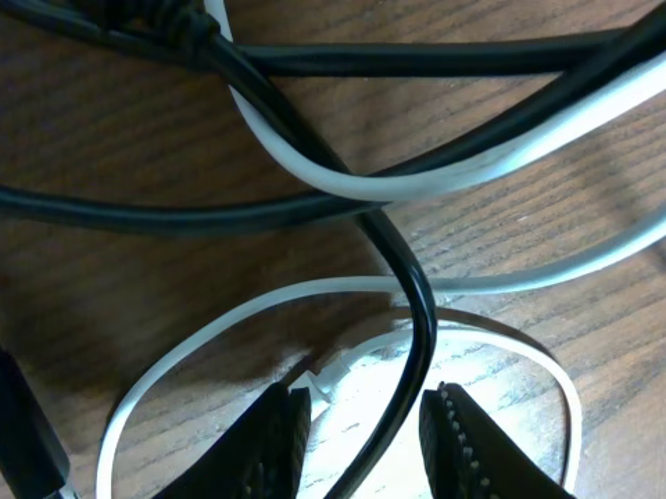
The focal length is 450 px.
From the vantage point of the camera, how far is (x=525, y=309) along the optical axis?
11.3 cm

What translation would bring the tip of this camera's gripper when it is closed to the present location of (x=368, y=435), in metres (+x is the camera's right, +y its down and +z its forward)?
(0.003, 0.014, 0.021)

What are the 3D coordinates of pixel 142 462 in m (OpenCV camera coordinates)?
(-0.044, 0.050, 0.108)

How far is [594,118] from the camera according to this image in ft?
0.186

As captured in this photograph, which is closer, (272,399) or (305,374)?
(272,399)

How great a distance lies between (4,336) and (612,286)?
0.470ft

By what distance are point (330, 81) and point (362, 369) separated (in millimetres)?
67

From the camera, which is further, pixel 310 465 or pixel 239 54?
pixel 310 465

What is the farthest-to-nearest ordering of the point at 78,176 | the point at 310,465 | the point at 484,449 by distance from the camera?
the point at 310,465, the point at 78,176, the point at 484,449

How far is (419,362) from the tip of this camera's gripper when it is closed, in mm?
18

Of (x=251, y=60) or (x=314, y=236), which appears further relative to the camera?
(x=314, y=236)

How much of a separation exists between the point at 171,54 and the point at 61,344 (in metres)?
0.063

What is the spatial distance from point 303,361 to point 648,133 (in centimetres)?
10.1

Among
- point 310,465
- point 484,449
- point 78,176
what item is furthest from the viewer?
point 310,465

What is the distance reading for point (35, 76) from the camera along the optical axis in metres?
0.084

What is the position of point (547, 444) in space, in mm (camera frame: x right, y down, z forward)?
(63, 57, 127)

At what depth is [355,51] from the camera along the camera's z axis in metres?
0.077

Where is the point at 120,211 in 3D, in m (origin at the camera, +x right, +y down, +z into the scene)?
(-0.038, -0.007, 0.083)

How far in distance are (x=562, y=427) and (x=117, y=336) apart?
0.397 ft

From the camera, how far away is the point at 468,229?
4.12 inches

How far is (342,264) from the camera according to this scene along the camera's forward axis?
10.3cm

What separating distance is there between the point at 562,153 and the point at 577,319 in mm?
45

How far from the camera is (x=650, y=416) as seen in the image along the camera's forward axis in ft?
0.428

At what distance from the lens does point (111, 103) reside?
87 millimetres

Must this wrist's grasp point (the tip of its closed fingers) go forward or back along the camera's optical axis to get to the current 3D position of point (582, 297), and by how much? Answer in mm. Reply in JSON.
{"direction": "forward", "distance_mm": 20}

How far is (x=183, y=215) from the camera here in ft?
0.261

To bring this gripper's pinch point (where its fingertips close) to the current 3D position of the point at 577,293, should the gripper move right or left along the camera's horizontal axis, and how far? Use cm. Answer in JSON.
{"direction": "right", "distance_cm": 5.8}
